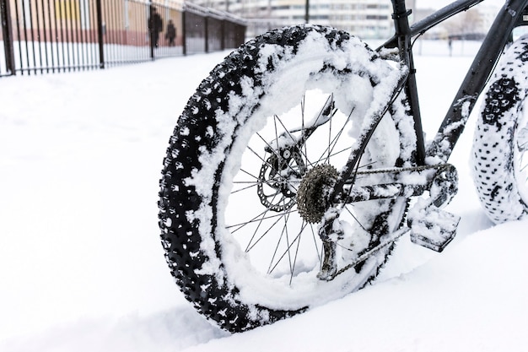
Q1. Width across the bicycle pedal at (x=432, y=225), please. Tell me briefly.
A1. Side to side, the width of the bicycle pedal at (x=432, y=225) is about 10.0 cm.

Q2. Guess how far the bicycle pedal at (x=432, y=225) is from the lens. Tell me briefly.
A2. The bicycle pedal at (x=432, y=225) has a depth from the camera of 146.2 cm.

